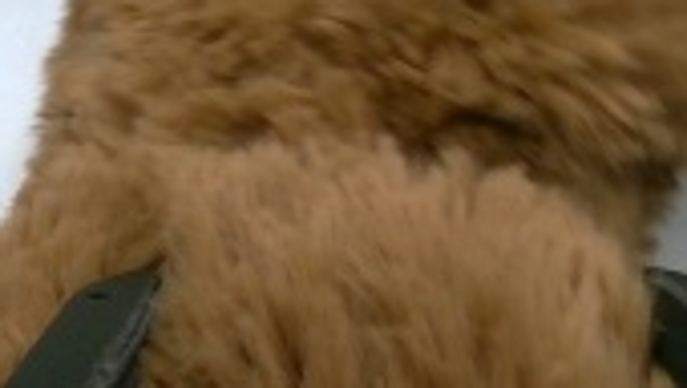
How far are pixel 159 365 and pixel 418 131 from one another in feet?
0.185

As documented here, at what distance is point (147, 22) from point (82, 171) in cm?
3.9

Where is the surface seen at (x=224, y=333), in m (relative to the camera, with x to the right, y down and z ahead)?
(-0.012, 0.015, 0.091)

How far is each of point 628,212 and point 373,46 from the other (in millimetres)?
44

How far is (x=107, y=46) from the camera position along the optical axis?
0.513 ft

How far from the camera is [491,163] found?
125 millimetres

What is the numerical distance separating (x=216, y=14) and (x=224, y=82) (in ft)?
0.050

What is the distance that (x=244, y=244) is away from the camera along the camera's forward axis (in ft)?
0.325

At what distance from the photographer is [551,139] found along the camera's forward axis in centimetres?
12.3

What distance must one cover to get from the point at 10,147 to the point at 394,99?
0.156 meters

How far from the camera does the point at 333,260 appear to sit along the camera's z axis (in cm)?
9.5

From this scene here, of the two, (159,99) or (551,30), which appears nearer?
(551,30)

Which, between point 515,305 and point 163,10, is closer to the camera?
point 515,305

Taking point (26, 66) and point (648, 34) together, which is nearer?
point (648, 34)

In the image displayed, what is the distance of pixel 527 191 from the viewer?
10.9cm

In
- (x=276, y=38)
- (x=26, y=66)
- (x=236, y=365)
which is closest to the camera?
(x=236, y=365)

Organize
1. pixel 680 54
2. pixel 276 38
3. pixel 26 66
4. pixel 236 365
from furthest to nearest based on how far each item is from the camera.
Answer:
1. pixel 26 66
2. pixel 276 38
3. pixel 680 54
4. pixel 236 365

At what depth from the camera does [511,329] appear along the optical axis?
9.0 centimetres

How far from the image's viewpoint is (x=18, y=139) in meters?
0.251

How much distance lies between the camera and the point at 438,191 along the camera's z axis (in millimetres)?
106

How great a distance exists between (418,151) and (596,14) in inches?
1.18

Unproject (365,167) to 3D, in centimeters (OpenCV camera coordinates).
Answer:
(0.3, -0.3, 11.4)

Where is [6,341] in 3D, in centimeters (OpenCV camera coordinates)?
(-3.9, 1.7, 9.9)
